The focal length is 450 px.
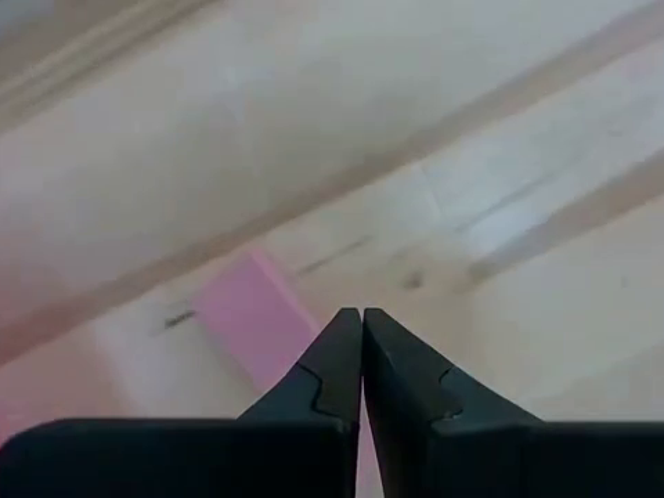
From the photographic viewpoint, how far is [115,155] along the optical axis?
0.429 ft

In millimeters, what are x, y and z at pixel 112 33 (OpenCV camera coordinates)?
(-63, -62, 127)

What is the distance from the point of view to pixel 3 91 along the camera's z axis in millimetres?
127

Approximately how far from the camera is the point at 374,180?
0.445 ft

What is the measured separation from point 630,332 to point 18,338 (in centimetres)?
19.3

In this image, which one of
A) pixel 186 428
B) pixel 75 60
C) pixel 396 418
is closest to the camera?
pixel 186 428

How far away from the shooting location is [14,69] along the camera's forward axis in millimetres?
127

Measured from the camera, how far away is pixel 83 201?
0.432ft

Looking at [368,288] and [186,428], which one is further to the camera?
[368,288]

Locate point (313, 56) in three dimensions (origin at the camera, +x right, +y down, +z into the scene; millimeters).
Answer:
(-5, -56, 131)

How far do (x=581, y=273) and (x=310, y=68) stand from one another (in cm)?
10.5

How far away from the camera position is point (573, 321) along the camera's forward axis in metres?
0.144

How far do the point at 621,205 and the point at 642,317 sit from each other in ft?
0.122

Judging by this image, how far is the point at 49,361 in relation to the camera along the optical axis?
5.37 inches

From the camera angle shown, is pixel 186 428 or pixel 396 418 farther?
pixel 396 418

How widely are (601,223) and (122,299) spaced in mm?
150

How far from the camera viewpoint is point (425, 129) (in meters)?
0.135
